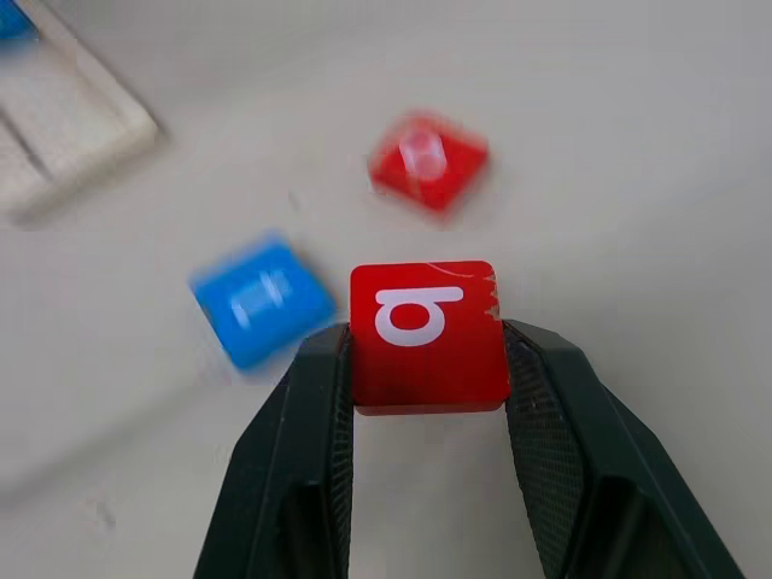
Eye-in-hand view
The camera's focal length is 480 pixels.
Check whether the blue block at (261, 300) measures more than 50 mm from side to side.
No.
please estimate depth for the top red block at (427, 159)
I'd estimate 152 mm.
From where this photo was taken, how far away is the blue block at (261, 300)?
132 mm, roughly.
